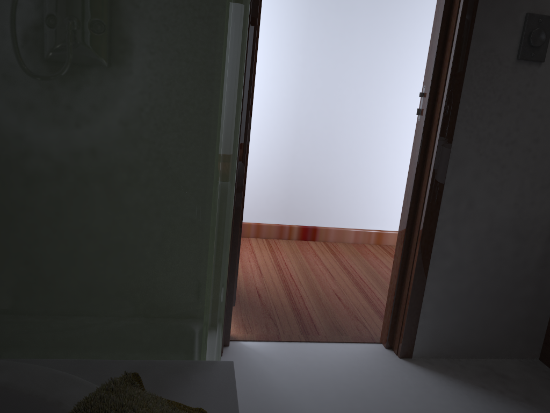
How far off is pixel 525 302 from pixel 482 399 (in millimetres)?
502

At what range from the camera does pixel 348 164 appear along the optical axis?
3436mm

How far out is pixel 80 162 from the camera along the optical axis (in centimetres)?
92

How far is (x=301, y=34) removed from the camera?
10.4 ft

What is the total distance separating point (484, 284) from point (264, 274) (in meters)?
1.23

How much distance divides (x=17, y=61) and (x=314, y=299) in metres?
1.93

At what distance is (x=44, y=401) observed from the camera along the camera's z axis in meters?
0.82

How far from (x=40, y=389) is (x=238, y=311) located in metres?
1.47

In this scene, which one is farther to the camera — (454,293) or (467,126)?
(454,293)

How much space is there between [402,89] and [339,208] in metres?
0.95

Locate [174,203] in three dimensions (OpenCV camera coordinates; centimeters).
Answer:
(-21, -1, 97)

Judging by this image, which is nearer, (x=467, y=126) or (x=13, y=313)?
(x=13, y=313)

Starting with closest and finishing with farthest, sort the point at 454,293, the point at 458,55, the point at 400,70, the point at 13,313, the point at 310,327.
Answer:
the point at 13,313 < the point at 458,55 < the point at 454,293 < the point at 310,327 < the point at 400,70

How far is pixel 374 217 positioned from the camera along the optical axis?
3.57 m

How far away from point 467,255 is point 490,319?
0.33 meters

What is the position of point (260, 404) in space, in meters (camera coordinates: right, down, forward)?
(-0.05, 0.68, 1.63)

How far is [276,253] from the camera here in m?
3.17

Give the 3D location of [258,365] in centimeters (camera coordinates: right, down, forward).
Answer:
(-7, 62, 186)

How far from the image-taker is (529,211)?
194cm

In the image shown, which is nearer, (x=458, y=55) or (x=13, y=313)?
(x=13, y=313)

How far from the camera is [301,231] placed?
3.48 meters

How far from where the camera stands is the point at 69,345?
3.32ft

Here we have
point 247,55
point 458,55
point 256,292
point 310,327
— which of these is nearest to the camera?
point 247,55
